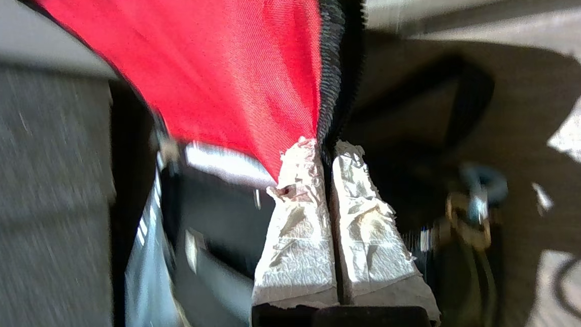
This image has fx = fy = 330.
which one closer to camera, the spot at 542,171 or the spot at 173,132?
A. the spot at 542,171
B. the spot at 173,132
A. the spot at 542,171
camera to the spot at 207,272 distance pls
A. 0.28m
B. 0.16m
A. 0.28m
depth of the spot at 518,290
A. 0.27m
B. 0.16m
C. 0.09m
D. 0.06m
A. 0.27m
Can you measure the spot at 438,11 to the spot at 173,132?
A. 0.26m
B. 0.45m
A. 0.26m
Please report the distance between the lens and the spot at 438,11.
A. 0.16m
B. 0.27m
B. 0.27m
